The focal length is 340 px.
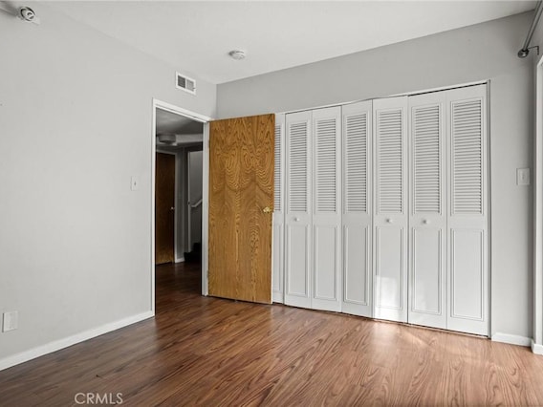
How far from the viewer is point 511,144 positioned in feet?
8.53

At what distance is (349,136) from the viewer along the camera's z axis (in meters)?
3.27

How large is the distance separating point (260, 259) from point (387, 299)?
4.41 feet

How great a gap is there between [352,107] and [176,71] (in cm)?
186

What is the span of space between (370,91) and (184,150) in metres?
4.34

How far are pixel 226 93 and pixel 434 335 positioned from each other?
129 inches

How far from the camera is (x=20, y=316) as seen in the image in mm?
2257

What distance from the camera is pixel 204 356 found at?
2.32m

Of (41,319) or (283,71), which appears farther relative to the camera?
(283,71)

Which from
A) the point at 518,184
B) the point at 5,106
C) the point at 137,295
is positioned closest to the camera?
the point at 5,106

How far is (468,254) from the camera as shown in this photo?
9.02 ft

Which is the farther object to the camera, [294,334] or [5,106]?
[294,334]

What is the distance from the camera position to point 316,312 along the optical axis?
333 cm

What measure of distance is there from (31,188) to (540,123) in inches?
142

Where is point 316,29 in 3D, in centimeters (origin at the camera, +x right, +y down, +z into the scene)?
(38, -145, 281)

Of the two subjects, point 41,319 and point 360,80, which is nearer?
point 41,319

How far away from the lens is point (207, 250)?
3.96 metres

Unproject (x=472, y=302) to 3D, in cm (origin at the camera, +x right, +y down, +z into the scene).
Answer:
(161, 79, 272)

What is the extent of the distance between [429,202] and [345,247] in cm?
86

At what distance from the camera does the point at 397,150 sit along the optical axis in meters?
3.04

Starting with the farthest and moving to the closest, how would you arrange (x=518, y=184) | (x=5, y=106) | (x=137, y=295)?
(x=137, y=295), (x=518, y=184), (x=5, y=106)

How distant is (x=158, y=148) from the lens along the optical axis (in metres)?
6.26

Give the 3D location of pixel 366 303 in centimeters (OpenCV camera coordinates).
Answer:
(89, 93, 316)
